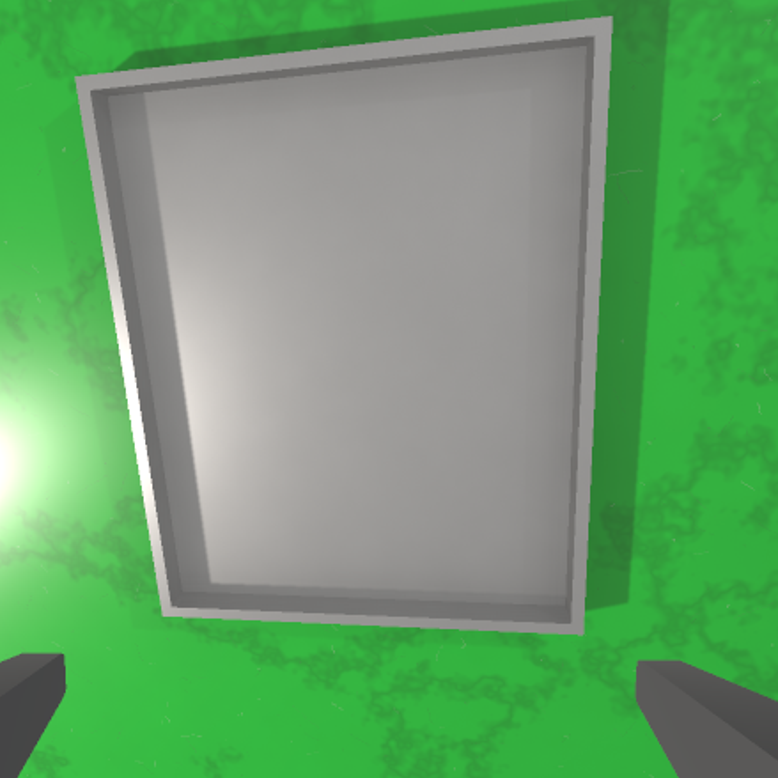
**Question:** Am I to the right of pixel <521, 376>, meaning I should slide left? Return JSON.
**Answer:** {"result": false}

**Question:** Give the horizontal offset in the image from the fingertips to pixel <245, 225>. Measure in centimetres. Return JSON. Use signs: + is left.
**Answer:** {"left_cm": 5.2}

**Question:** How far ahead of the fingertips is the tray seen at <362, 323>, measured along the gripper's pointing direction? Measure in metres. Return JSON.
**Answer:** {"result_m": 0.216}

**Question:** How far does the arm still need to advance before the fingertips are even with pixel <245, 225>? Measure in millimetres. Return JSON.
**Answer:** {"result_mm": 217}

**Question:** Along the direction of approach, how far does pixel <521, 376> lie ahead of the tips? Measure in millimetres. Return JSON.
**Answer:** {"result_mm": 209}

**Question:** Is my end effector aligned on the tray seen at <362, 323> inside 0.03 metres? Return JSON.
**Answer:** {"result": false}

